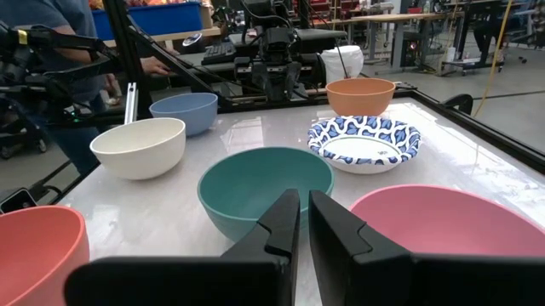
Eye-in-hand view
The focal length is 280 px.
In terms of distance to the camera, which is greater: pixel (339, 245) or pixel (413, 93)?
Pixel (413, 93).
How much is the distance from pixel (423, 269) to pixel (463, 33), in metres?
Approximately 5.985 meters.
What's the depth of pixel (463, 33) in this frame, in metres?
Approximately 4.655 meters.
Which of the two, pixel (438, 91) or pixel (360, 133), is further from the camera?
Pixel (438, 91).
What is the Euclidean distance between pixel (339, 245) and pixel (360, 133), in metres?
Approximately 0.474 meters.
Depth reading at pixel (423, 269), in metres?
Approximately 0.039 meters.
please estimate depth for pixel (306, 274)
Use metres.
Approximately 0.295 meters.
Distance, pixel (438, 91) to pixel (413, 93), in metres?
Approximately 3.640 meters.
